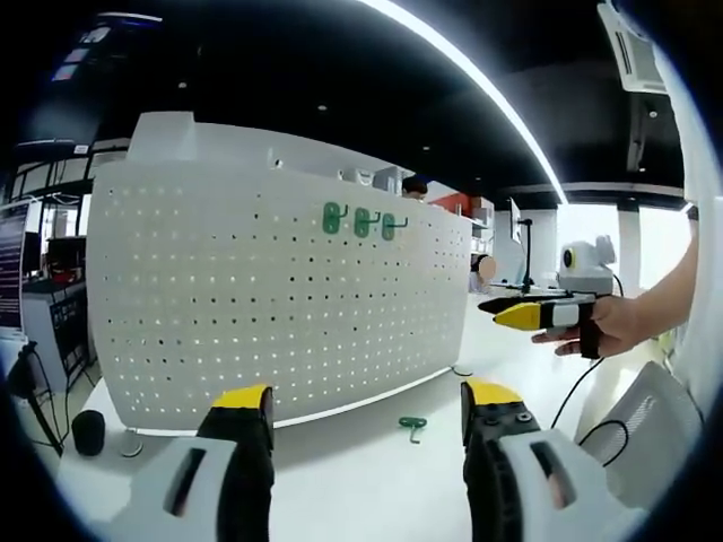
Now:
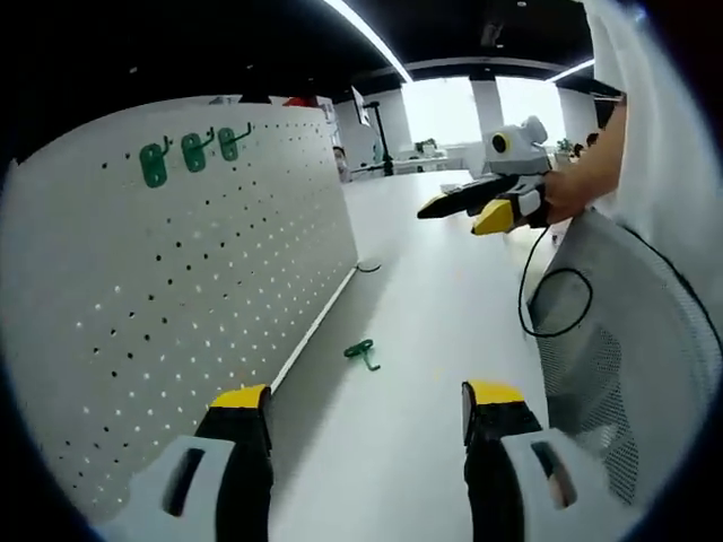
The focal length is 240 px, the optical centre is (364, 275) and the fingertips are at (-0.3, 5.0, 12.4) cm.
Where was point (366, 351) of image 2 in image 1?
[417, 427]
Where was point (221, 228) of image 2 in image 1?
[361, 285]
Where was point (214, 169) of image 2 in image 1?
[372, 241]
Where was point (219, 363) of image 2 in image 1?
[291, 371]
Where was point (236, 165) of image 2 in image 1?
[389, 245]
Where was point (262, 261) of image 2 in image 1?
[379, 323]
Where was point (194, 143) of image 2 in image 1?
[364, 217]
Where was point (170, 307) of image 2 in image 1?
[283, 314]
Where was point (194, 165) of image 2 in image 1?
[360, 232]
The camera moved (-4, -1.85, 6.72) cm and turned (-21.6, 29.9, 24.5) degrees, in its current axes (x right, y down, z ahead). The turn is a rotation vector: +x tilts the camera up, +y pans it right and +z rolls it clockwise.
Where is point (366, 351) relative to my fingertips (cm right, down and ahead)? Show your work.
Same point in image 1: (417, 427)
Lens distortion: too large to triangulate
Depth by eye ≈ 33.4 cm
Right of the camera ≈ 0.2 cm
Down from the camera ≈ 10.9 cm
Offset = (right, down, depth) − fingertips = (0.2, 10.9, 33.4) − (-0.3, 5.0, 12.4) = (0.5, 5.9, 21.0) cm
Between the fingers? no
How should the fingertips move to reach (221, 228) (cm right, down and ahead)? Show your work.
Same point in image 1: (361, 285)
Lens distortion: too large to triangulate
Depth by eye ≈ 22.7 cm
Right of the camera ≈ -15.8 cm
Down from the camera ≈ -5.2 cm
Offset = (right, down, depth) − fingertips = (-15.8, -5.2, 22.7) − (-0.3, 5.0, 12.4) = (-15.5, -10.2, 10.3) cm
Between the fingers? no
